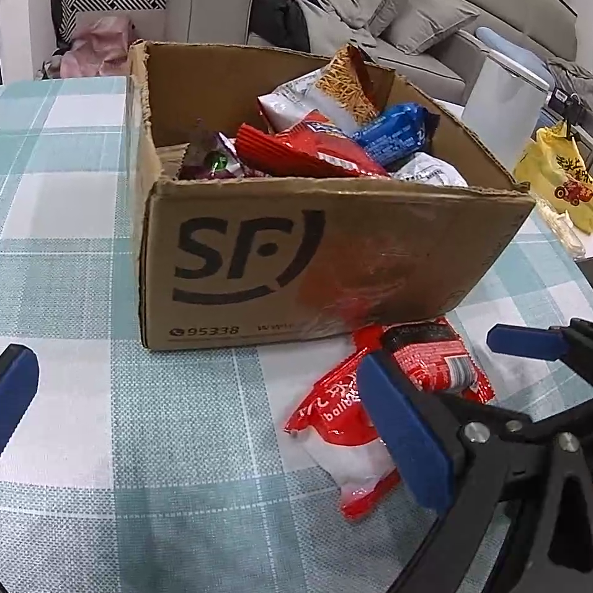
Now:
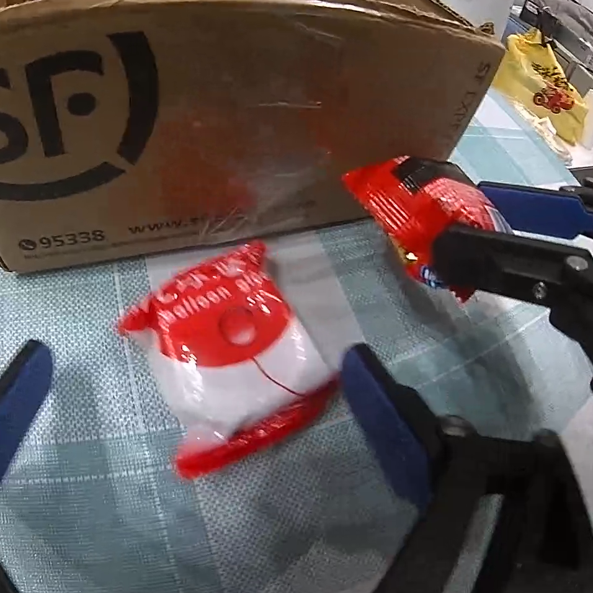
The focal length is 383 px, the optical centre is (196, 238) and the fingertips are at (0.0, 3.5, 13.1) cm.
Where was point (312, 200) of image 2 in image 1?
[381, 312]
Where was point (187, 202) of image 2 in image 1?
[304, 312]
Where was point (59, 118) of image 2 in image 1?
[249, 256]
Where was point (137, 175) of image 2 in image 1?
[280, 294]
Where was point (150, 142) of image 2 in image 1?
[299, 274]
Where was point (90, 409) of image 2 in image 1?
[217, 459]
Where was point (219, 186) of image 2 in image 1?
[328, 303]
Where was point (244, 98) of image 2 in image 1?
[365, 251]
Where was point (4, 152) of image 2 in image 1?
[197, 271]
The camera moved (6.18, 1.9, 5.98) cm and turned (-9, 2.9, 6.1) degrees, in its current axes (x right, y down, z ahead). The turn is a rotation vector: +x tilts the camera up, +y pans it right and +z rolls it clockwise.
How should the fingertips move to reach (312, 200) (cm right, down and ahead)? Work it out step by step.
Match in image 1: (381, 312)
Lens distortion: too large to triangulate
Depth ≈ 19.6 cm
Right of the camera ≈ 6.2 cm
Down from the camera ≈ -2.0 cm
Offset = (right, down, depth) - fingertips = (6.2, -2.0, 19.6) - (0.0, 3.5, 13.1) = (6.2, -5.5, 6.5) cm
Would closing now pinch that exact spot? no
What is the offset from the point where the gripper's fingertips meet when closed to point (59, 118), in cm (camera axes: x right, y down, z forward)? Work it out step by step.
Match in image 1: (249, 256)
Lens distortion: large, but it has little effect on this depth
With the camera's turn undone = (249, 256) rotated by (9, -2.9, -6.1) degrees = (228, 191)
Shift in x = 228 - 59 = 169 px
Pixels from centre = 228 - 196 = 32 px
Depth = (focal length × move right - pixels from centre × move ahead) / shift = (383 × 6.18 - 32 × 5.98) / 169 = (2366.94 - 191.36) / 169 = 2175.58 / 169 = 12.9 cm
Right of the camera ≈ -5.0 cm
Down from the camera ≈ -4.4 cm
Offset = (right, down, depth) - fingertips = (-5.0, -4.4, 12.9) - (0.0, 3.5, 13.1) = (-5.0, -7.9, -0.2) cm
Would closing now pinch that exact spot? no
